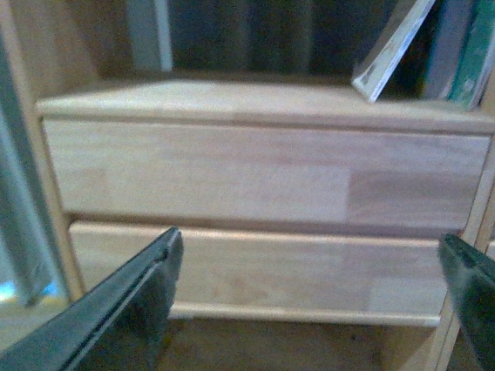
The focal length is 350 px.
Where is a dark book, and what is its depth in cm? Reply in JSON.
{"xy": [453, 25], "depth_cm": 44.8}
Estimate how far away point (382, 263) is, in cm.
49.0
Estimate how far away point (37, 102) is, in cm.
42.4
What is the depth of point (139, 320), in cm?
7.7
